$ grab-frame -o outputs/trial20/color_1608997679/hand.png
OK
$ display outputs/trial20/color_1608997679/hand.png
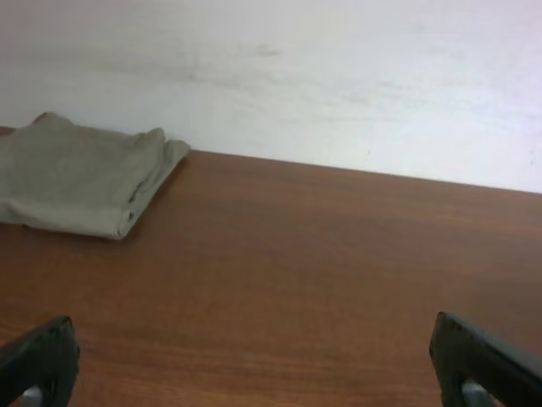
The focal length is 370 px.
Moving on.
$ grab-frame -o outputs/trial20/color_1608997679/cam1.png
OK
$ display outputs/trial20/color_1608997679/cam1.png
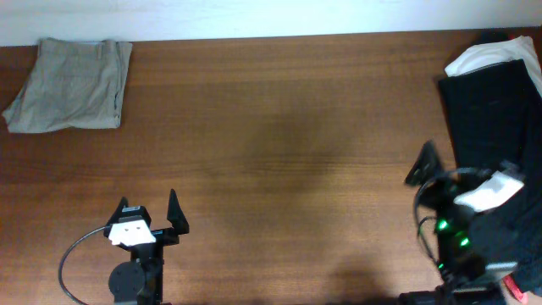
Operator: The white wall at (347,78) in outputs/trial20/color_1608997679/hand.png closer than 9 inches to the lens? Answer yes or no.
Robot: No
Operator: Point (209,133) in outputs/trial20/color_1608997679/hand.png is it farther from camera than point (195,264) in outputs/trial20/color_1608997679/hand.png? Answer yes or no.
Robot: Yes
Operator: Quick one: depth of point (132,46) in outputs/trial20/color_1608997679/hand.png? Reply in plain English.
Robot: Looks like 22 inches.
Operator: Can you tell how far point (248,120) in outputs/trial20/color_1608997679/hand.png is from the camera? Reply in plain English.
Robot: Around 24 inches.
